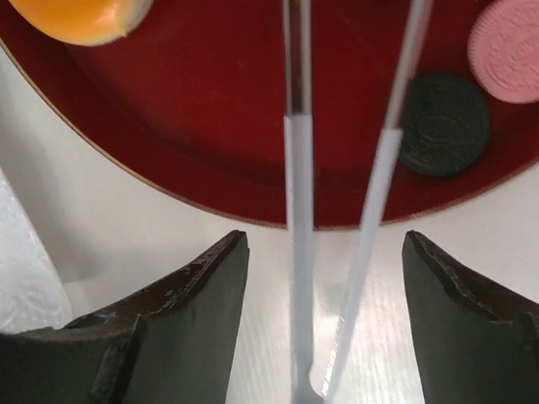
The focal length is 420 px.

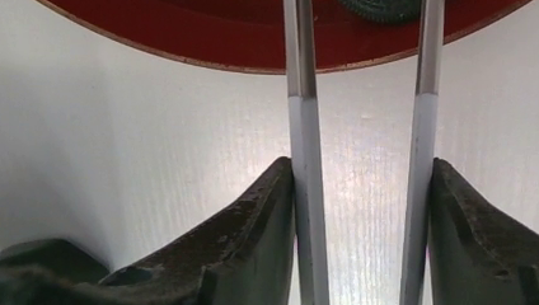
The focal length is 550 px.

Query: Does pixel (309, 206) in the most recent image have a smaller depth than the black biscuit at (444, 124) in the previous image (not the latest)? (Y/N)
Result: Y.
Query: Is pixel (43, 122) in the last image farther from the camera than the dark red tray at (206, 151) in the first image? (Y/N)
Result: Y.
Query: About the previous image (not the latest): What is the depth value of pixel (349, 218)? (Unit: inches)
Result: 8 inches.
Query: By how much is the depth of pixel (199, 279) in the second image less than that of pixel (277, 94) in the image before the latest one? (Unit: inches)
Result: 5 inches.
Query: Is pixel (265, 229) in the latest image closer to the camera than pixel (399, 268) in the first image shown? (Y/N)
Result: Y.
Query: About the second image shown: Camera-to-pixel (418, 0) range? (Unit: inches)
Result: 7 inches.
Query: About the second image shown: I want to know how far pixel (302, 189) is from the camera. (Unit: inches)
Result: 5 inches.
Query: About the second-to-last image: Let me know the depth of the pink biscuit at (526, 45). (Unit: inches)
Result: 6 inches.
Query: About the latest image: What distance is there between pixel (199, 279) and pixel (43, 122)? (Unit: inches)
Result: 9 inches.
